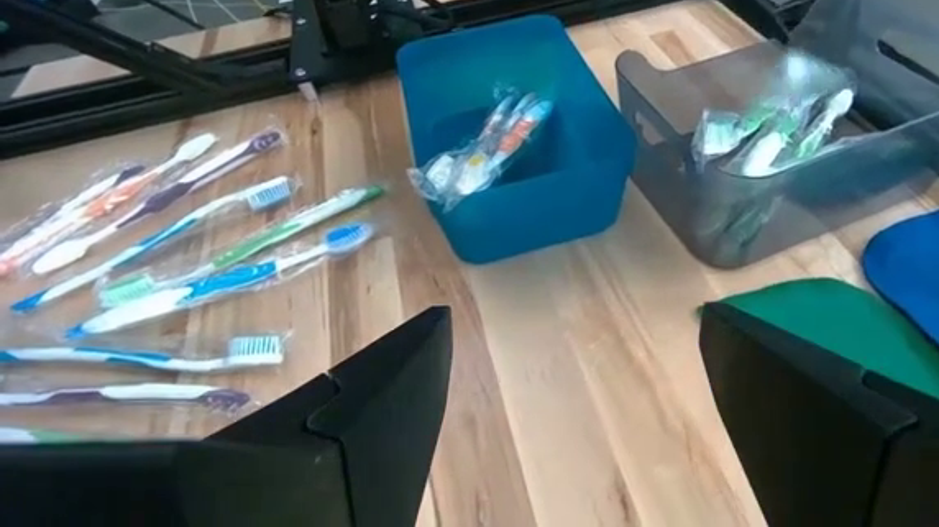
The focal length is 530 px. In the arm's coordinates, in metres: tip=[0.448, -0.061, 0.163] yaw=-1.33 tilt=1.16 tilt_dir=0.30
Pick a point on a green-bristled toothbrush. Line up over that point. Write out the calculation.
Green-bristled toothbrush: pixel (137, 286)
Spot straight below the gripper: below the picture
Offset right in the picture ≈ -0.282 m
Offset up in the picture ≈ 0.147 m
Picture right, in the arm's axes = (cos(yaw), sin(yaw)) = (cos(-1.33), sin(-1.33)) = (0.238, -0.971)
Picture up, in the arm's axes = (-sin(yaw), cos(yaw)) = (0.971, 0.238)
Move = offset right × picture right + offset up × picture up = -0.282 × (0.238, -0.971) + 0.147 × (0.971, 0.238) = (0.076, 0.309) m
Goal = tip + move = (0.448, -0.061) + (0.076, 0.309) = (0.524, 0.248) m
Distance to move = √(0.076² + 0.309²) = 0.318 m
Lined up before moving (within 0.02 m)? 0.318 ≥ 0.02, so no
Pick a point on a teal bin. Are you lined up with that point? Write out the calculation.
Teal bin: pixel (549, 206)
Spot straight below the gripper: below the picture
Offset right in the picture ≈ -0.018 m
Offset up in the picture ≈ 0.167 m
Picture right, in the arm's axes = (cos(yaw), sin(yaw)) = (cos(-1.33), sin(-1.33)) = (0.238, -0.971)
Picture up, in the arm's axes = (-sin(yaw), cos(yaw)) = (0.971, 0.238)
Move = offset right × picture right + offset up × picture up = -0.018 × (0.238, -0.971) + 0.167 × (0.971, 0.238) = (0.158, 0.057) m
Goal = tip + move = (0.448, -0.061) + (0.158, 0.057) = (0.606, -0.004) m
Distance to move = √(0.158² + 0.057²) = 0.168 m
Lined up (within 0.02 m)? 0.168 ≥ 0.02, so no
